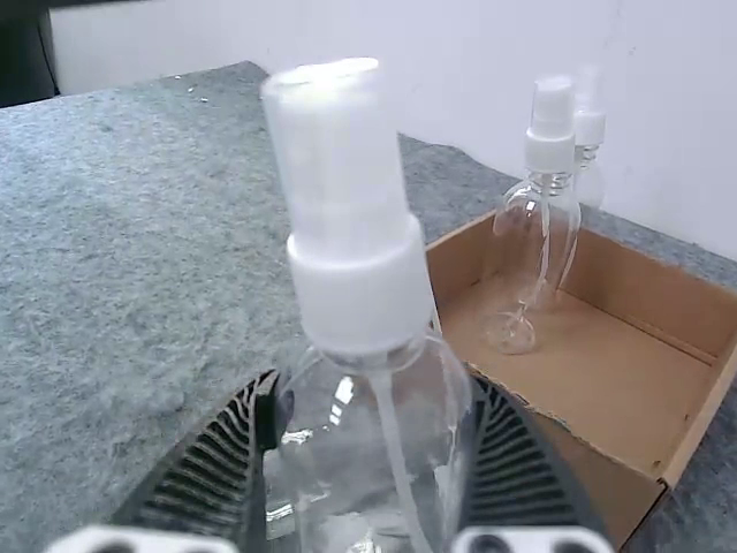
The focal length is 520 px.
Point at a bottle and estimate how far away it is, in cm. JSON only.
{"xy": [538, 216], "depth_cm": 26.1}
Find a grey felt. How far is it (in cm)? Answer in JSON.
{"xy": [146, 300], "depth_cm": 31.8}
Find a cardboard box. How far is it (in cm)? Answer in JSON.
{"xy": [625, 380], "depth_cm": 29.2}
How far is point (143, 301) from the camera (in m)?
0.317
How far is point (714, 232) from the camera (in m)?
0.416
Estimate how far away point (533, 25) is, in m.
0.443
